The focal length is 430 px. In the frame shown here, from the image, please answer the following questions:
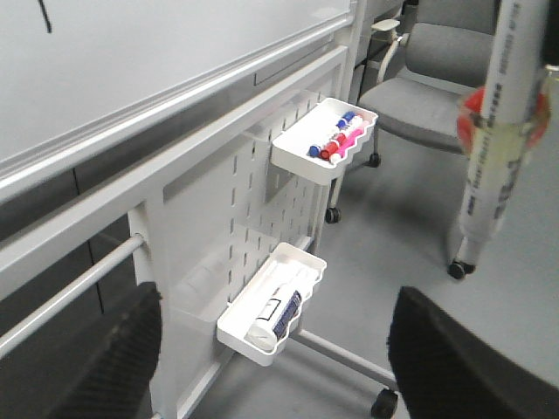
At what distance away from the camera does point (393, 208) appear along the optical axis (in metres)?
1.778

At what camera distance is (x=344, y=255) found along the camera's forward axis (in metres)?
1.499

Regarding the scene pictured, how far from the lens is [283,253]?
2.378 feet

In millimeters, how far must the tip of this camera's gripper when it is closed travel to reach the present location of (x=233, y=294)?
513

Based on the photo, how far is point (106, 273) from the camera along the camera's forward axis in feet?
1.051

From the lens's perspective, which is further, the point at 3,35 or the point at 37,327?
the point at 37,327

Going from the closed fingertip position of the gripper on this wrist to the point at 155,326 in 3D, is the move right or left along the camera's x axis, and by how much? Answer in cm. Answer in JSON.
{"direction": "left", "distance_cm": 2.9}

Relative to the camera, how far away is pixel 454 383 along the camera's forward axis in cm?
8.1

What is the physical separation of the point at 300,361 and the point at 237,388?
0.177m

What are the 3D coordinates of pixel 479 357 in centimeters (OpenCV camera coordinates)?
(3.7, 3.1, 8.1)

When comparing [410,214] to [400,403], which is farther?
[410,214]

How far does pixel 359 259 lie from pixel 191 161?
1209 millimetres

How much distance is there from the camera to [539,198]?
1990 millimetres

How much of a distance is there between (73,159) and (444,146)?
1262mm

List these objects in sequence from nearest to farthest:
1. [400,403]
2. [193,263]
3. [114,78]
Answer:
[114,78]
[193,263]
[400,403]

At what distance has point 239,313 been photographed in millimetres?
603

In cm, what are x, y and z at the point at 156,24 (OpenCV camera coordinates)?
(-8.0, -11.0, 28.4)

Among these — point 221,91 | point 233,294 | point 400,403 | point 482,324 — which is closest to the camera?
point 221,91

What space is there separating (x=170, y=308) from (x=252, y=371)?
720 millimetres

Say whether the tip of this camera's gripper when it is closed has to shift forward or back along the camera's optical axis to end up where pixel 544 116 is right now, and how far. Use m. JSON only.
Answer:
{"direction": "forward", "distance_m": 0.024}

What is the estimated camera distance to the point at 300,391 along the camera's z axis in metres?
1.054

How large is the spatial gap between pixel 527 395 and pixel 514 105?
8.8 centimetres

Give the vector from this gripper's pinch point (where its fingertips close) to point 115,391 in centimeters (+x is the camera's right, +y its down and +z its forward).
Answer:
(-3.1, 0.5, -3.3)

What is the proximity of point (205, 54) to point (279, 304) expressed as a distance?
38.0cm

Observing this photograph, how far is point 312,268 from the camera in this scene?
705 millimetres

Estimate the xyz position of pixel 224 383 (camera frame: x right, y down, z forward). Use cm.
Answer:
(-13.3, 46.4, 105.0)
